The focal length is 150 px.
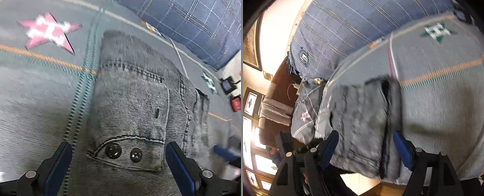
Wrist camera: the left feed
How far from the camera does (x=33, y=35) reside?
17.4cm

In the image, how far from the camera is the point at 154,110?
0.161 metres

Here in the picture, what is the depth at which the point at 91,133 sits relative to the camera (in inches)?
5.46

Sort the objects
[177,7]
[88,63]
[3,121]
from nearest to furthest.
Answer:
[3,121], [88,63], [177,7]

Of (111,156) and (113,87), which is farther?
(113,87)

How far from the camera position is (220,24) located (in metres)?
0.469

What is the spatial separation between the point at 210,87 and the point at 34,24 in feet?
1.628

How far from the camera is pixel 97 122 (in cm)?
14.1

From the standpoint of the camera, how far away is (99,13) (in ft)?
0.954

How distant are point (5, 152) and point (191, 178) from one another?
148 mm

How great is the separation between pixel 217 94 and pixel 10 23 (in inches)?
22.94

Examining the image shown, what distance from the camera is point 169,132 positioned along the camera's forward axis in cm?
16.4

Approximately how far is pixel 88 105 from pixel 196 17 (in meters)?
0.521

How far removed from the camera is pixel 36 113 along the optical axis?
136mm

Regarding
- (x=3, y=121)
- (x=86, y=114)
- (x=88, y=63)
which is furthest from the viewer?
(x=88, y=63)

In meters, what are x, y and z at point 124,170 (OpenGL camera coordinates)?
(0.004, -0.064, -0.122)

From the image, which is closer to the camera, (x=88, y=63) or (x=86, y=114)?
(x=86, y=114)

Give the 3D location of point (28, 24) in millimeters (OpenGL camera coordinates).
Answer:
(-138, 113, -178)

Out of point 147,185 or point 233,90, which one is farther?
point 233,90

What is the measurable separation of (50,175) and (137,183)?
0.083 meters

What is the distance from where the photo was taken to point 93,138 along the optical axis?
132mm

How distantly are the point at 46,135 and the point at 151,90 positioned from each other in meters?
0.121

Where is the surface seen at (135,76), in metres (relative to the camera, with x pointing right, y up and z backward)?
(0.017, 0.024, -0.168)
